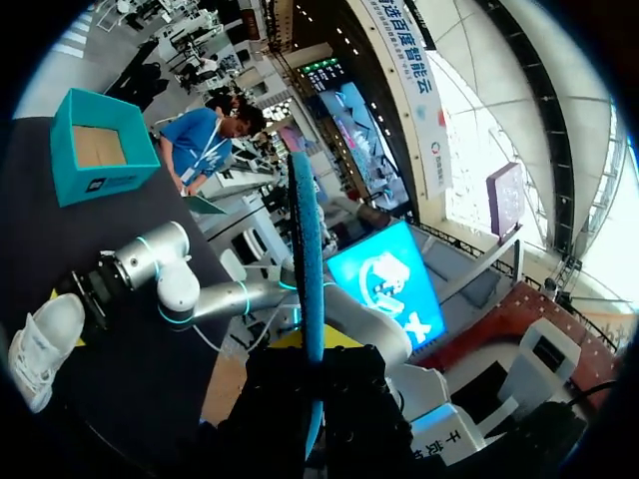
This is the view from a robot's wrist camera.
[request] Which object lies further away from the lens, the point at (158, 231) or the point at (267, 285)? Answer in a sentence.
[reply] Of the point at (158, 231) and the point at (267, 285), the camera is farther from the point at (267, 285).
[request] Which object lies further away from the lens, the point at (472, 160) or the point at (414, 270)? Answer in a sentence.
[reply] Of the point at (472, 160) and the point at (414, 270), the camera is farther from the point at (472, 160).
[request] Which object lies further away from the lens, the point at (316, 340) or the point at (442, 362)? Answer in a sentence.
[reply] Of the point at (316, 340) and the point at (442, 362), the camera is farther from the point at (442, 362).
